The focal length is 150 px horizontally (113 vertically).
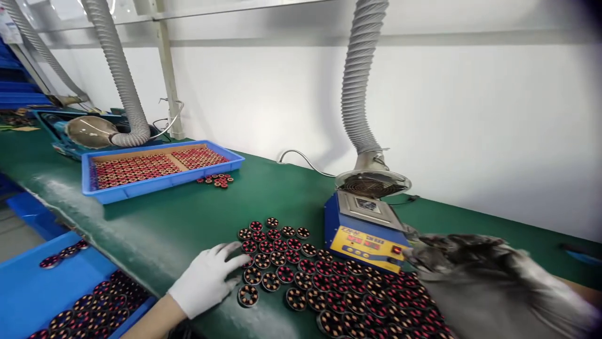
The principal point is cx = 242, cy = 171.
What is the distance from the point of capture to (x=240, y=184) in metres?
0.634

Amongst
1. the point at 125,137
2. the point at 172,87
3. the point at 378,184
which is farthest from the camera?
the point at 172,87

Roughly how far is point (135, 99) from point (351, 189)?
3.139ft

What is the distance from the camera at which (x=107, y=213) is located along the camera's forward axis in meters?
0.458

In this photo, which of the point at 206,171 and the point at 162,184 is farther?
the point at 206,171

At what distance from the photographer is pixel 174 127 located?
99.2 centimetres

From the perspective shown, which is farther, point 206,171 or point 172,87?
point 172,87

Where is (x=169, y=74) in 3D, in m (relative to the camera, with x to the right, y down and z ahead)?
(-0.378, -0.670, 0.778)

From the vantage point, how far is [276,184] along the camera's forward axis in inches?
26.20

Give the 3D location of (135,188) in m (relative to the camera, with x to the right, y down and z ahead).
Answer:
(-0.341, 0.069, 0.477)

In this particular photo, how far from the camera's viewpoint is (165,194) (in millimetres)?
538

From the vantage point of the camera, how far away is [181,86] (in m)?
0.938

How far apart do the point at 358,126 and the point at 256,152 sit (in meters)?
0.523

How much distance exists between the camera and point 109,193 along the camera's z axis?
0.451 m

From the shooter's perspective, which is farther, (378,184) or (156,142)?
(156,142)

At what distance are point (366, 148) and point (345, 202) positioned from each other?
299 millimetres

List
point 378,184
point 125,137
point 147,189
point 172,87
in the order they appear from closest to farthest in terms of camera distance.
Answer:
point 378,184 < point 147,189 < point 125,137 < point 172,87

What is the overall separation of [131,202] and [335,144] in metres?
0.902

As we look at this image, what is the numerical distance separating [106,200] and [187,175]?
0.261 m

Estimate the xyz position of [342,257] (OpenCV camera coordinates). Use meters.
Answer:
(0.241, 0.274, 0.360)

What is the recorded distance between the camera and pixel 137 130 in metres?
0.628

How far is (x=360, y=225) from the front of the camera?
37.7cm

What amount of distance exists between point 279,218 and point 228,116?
0.795 meters
